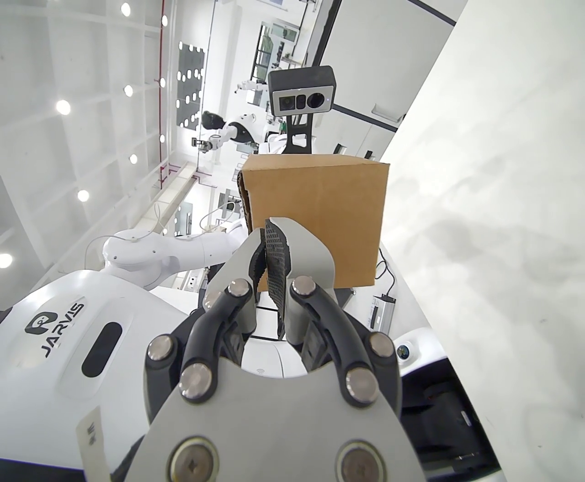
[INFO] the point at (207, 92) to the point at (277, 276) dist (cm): 712
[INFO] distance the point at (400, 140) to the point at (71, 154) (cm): 507
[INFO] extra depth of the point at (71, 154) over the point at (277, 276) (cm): 345
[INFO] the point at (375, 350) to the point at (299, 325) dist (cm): 3
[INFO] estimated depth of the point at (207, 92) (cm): 574
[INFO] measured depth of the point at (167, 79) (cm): 546
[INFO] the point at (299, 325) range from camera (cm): 9
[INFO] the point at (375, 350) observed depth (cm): 7
